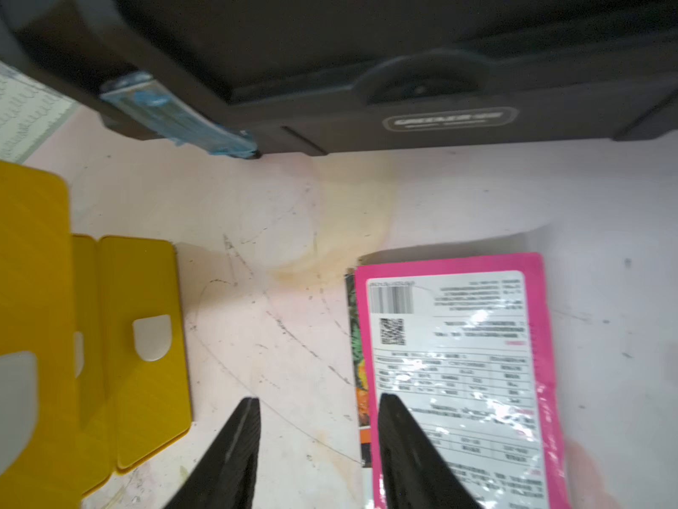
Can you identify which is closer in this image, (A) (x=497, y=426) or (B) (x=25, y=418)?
(B) (x=25, y=418)

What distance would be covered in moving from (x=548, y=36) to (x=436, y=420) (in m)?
0.189

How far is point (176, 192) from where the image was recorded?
1.009ft

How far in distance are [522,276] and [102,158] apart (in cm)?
50.0

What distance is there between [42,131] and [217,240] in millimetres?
493

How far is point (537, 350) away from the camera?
169 mm

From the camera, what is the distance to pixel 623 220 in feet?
0.542

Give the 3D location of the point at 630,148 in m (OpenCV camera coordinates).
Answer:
(0.154, -0.053, 0.164)

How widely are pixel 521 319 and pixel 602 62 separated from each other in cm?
12.5

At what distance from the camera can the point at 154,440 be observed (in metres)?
0.247

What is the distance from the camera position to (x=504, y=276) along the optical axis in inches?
6.88

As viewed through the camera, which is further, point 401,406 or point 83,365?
point 83,365

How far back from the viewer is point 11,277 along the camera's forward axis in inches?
4.14

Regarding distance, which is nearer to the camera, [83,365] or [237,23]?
[237,23]

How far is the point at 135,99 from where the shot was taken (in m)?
0.129

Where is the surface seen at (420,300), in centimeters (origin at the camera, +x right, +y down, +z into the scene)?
(5.3, 2.8, 19.2)

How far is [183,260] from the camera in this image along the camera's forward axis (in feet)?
0.986

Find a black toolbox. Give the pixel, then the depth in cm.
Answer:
[398,65], 10.1 cm
